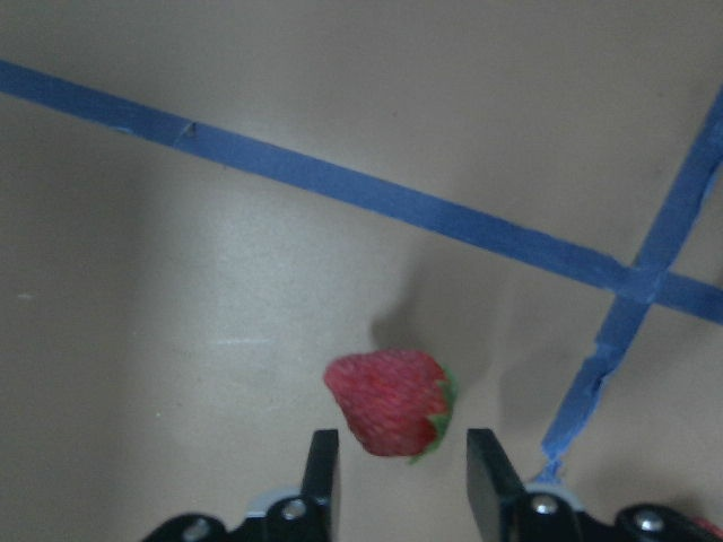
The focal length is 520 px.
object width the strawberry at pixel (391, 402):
3.3 cm
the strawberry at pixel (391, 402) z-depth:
14.3 cm
